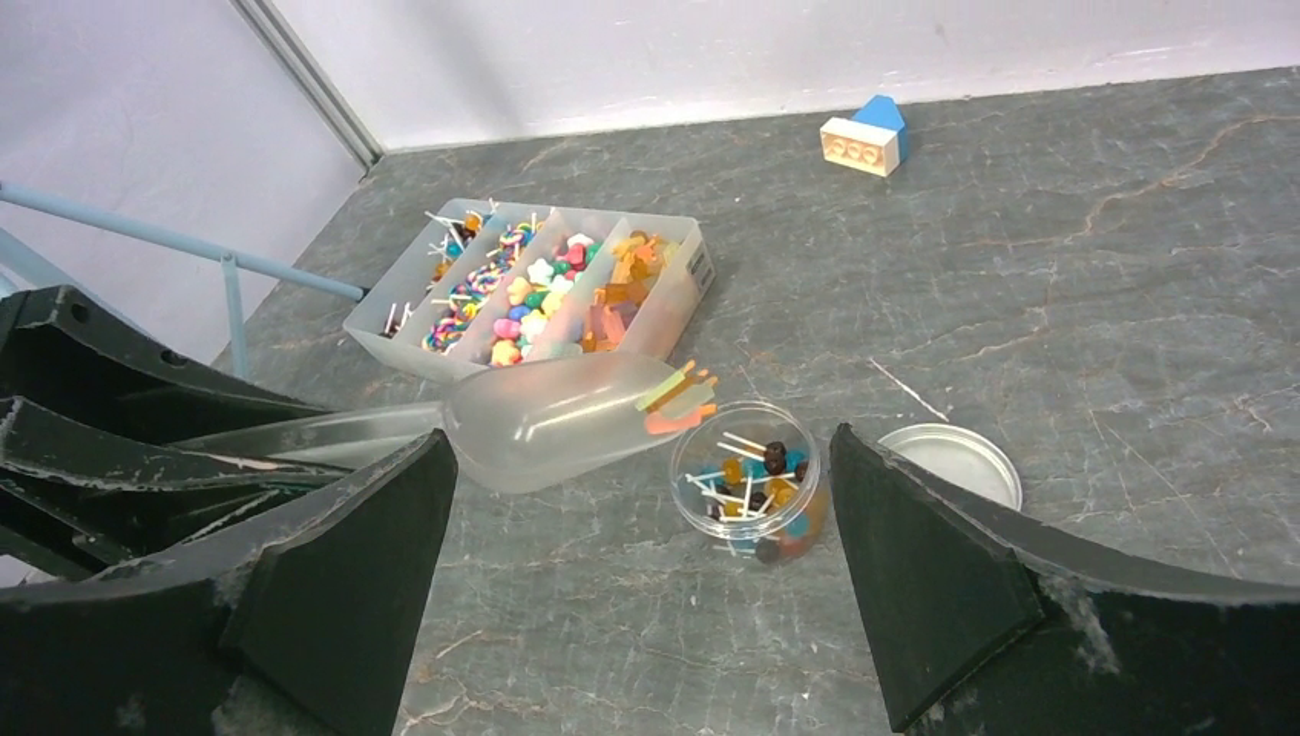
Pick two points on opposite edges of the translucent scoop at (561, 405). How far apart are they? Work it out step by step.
Real size ≈ 5.3 cm
Edge pixels: (552, 361), (576, 475)
Size in pixels = √((576 − 552)² + (475 − 361)²) = 116 px
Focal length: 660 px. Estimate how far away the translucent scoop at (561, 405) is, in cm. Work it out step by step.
Depth = focal length × real size ÷ size in pixels = 660 × 5.3 ÷ 116 = 30.2 cm
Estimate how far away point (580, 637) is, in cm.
39.4
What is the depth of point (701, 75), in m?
0.678
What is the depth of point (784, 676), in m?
0.343
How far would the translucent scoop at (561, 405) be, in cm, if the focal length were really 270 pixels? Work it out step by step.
Depth = focal length × real size ÷ size in pixels = 270 × 5.3 ÷ 116 = 12.3 cm
